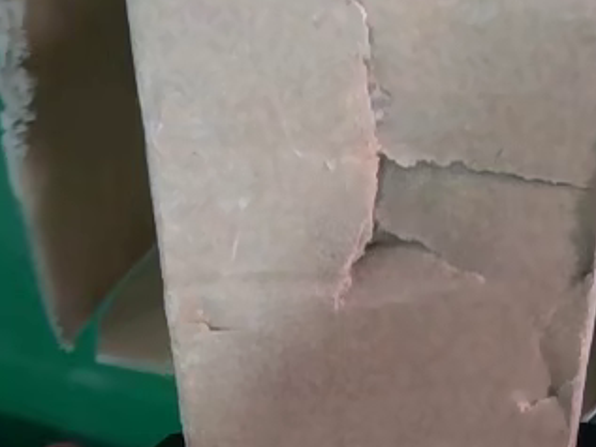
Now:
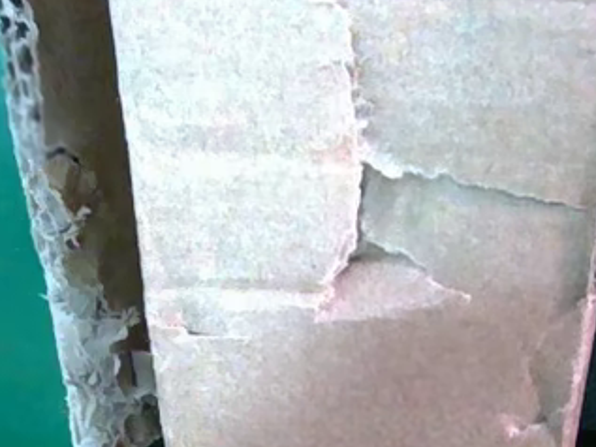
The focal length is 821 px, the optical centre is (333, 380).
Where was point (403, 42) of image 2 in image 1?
moved
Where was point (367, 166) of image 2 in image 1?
moved
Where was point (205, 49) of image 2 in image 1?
moved
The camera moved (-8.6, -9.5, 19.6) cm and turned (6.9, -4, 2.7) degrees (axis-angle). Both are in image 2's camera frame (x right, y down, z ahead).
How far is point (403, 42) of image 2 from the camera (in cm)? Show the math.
Match in image 1: it moved, so can't triangulate
Estimated depth ≈ 9.1 cm
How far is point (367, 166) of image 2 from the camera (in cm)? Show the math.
Match in image 1: it moved, so can't triangulate
Estimated depth ≈ 9.7 cm
